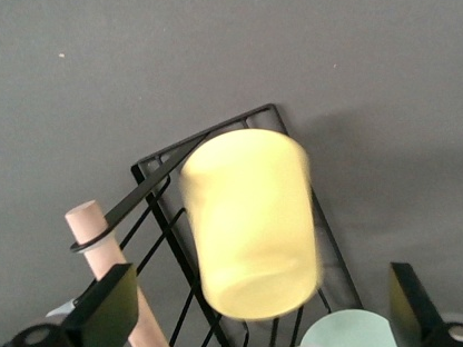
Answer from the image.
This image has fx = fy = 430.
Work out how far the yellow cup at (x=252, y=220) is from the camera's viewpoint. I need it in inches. 8 in
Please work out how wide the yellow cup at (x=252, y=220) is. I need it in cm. 6 cm
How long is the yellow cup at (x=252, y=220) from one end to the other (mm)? 101 mm
